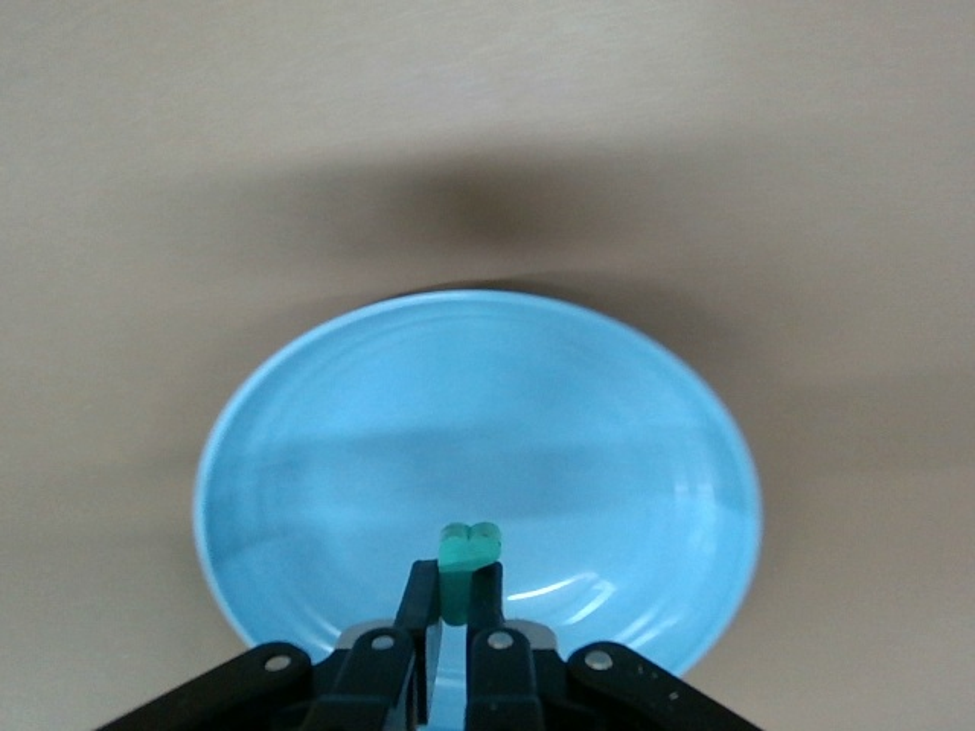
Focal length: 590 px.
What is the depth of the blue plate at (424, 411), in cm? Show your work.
Physical size ≈ 18.7 cm
Edges: (201, 467), (757, 488)
Size in pixels = √((757 − 201)² + (488 − 467)²) = 556 px
Distance from the camera = focal length × physical size ÷ size in pixels = 590 × 18.7 ÷ 556 = 19.8 cm
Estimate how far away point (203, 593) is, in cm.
25.0
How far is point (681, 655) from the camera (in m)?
0.231
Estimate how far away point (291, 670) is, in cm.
10.7
